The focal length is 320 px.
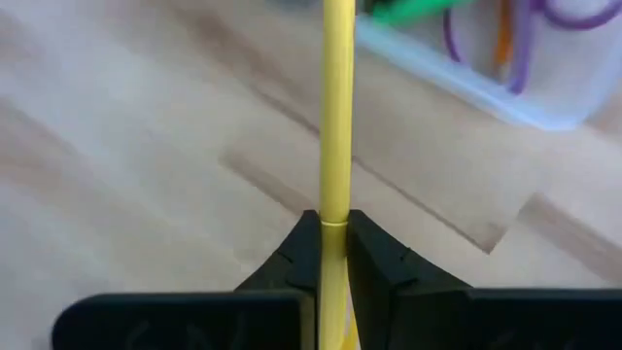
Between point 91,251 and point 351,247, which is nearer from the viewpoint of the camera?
point 351,247

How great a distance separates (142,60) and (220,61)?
43 mm

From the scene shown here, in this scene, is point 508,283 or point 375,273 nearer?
point 375,273

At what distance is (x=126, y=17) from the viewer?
17.1 centimetres

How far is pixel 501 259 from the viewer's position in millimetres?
168

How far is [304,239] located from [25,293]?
19.4cm

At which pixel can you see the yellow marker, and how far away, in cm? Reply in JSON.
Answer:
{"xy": [336, 107], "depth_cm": 9.2}

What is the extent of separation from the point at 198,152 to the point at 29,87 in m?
0.102

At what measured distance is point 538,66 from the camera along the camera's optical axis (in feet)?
0.538

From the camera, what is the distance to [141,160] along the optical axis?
174mm

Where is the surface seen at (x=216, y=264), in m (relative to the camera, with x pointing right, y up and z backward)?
(-0.051, -0.049, -0.174)

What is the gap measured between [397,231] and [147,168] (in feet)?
0.463

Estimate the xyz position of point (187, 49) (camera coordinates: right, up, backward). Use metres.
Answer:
(-0.066, 0.068, -0.171)

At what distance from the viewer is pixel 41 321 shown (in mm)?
178

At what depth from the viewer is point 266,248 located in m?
0.173

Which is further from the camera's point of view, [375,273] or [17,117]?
[17,117]

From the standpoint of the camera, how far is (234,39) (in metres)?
0.169

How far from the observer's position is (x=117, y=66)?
6.79 inches
